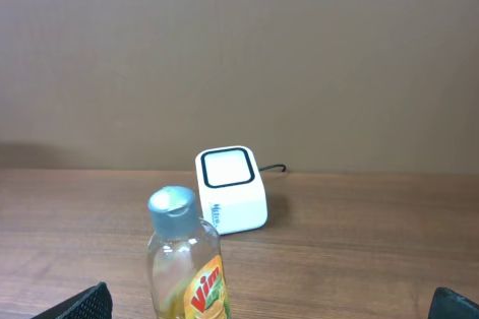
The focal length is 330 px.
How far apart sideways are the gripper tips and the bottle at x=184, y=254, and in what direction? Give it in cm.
6.0 centimeters left

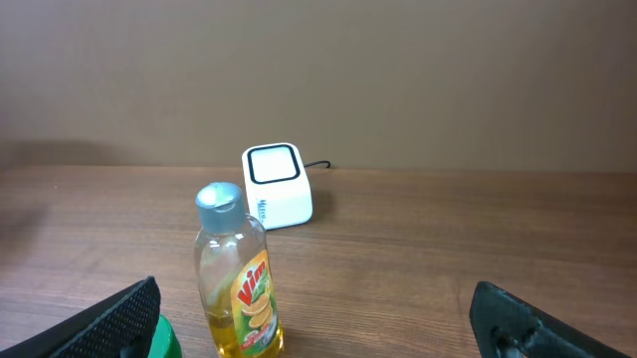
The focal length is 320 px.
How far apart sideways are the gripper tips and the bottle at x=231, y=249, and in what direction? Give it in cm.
6.0 centimeters left

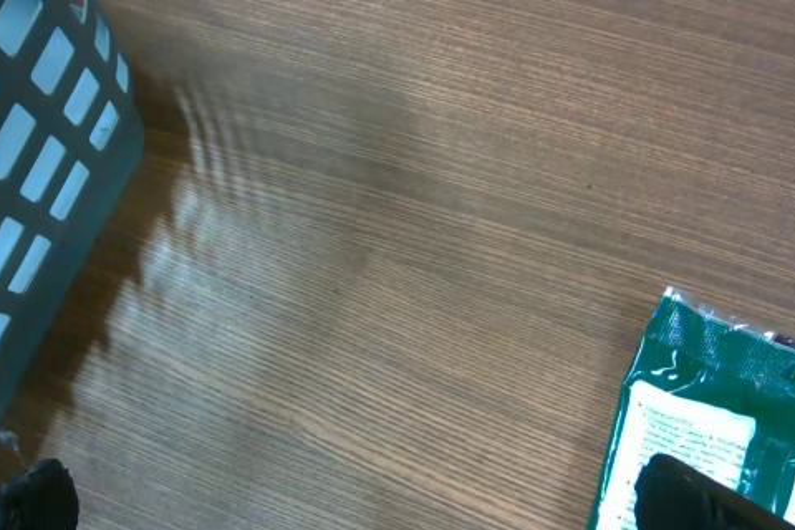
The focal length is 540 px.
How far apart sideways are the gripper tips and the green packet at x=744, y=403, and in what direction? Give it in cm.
17.0 centimeters right

